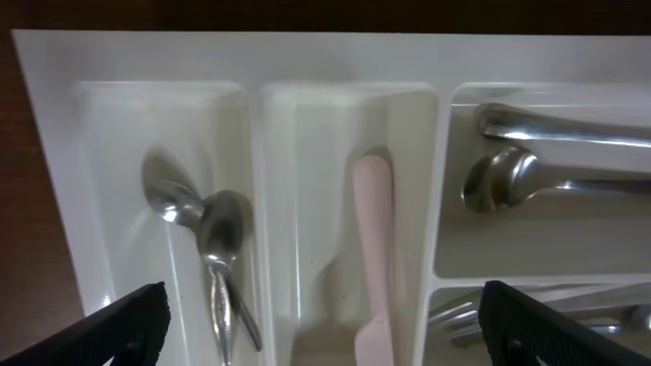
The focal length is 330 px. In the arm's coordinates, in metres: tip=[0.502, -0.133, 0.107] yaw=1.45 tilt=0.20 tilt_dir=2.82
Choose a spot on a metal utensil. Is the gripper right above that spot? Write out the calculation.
Metal utensil: at (507, 122)
Where the gripper would land: (318, 191)
Gap right in the image ≈ 0.111 m
Gap up in the image ≈ 0.043 m
Image right, in the arm's axes = (cos(yaw), sin(yaw)) = (cos(1.45), sin(1.45)) = (0.121, 0.993)
Image up, in the arm's axes = (-sin(yaw), cos(yaw)) = (-0.993, 0.121)
Move = gap right · image right + gap up · image up = 0.111 · (0.121, 0.993) + 0.043 · (-0.993, 0.121) = (-0.029, 0.115) m
Target = tip + move = (0.502, -0.133) + (-0.029, 0.115) = (0.473, -0.018) m
Distance to move = √((-0.029)² + 0.115²) = 0.119 m
Lined up (within 0.02 m)? 0.119 ≥ 0.02, so no
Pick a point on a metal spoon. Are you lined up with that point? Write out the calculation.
Metal spoon: at (510, 176)
Where the gripper would land: (318, 191)
Gap right in the image ≈ 0.110 m
Gap up in the image ≈ 0.013 m
Image right, in the arm's axes = (cos(yaw), sin(yaw)) = (cos(1.45), sin(1.45)) = (0.121, 0.993)
Image up, in the arm's axes = (-sin(yaw), cos(yaw)) = (-0.993, 0.121)
Move = gap right · image right + gap up · image up = 0.110 · (0.121, 0.993) + 0.013 · (-0.993, 0.121) = (0.000, 0.111) m
Target = tip + move = (0.502, -0.133) + (0.000, 0.111) = (0.502, -0.022) m
Distance to move = √(0.000² + 0.111²) = 0.111 m
Lined up (within 0.02 m)? 0.111 ≥ 0.02, so no
